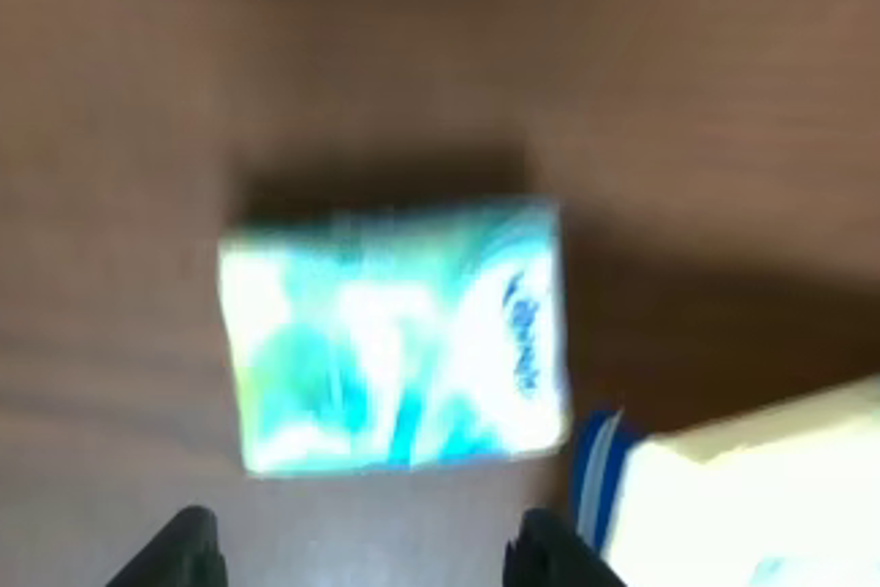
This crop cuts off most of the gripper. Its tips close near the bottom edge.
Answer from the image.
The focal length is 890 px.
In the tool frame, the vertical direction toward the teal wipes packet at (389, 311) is down.
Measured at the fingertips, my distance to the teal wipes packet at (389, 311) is 9.3 cm.
